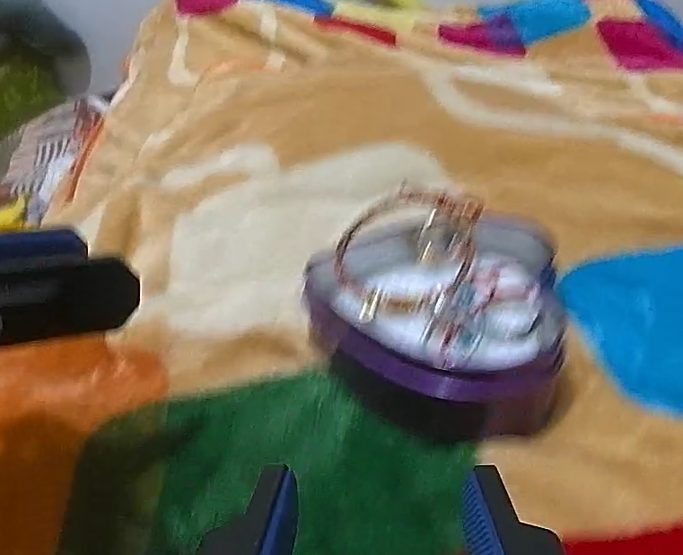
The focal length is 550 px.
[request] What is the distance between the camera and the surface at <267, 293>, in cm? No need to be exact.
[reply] 26 cm
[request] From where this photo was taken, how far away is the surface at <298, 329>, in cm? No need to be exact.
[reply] 23 cm
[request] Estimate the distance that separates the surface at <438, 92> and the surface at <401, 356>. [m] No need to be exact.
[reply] 0.25 m
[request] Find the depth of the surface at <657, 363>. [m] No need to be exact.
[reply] 0.18 m
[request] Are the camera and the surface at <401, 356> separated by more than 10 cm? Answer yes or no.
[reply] yes
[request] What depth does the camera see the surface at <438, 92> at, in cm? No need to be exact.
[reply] 36 cm
